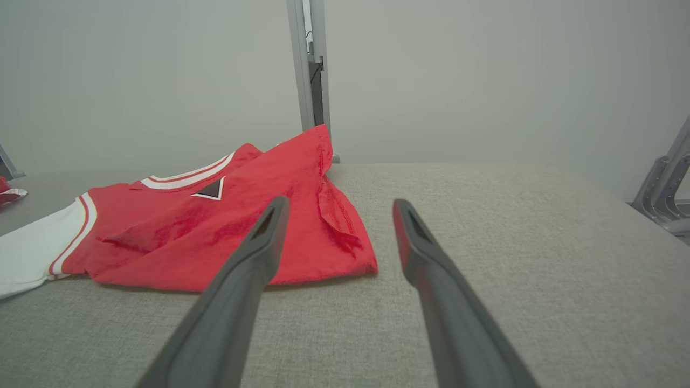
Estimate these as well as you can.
The range from the camera to the point at x=94, y=209 is 30.9 centimetres.
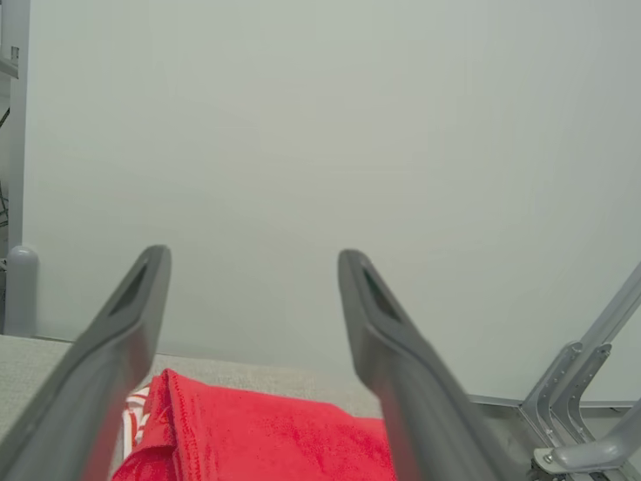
The range from the camera to the point at x=321, y=287 is 66.2 centimetres.
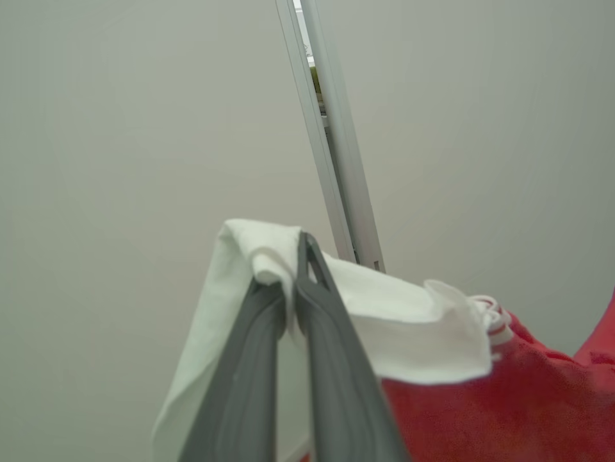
The range from the camera to the point at x=270, y=138 is 47.6 centimetres.
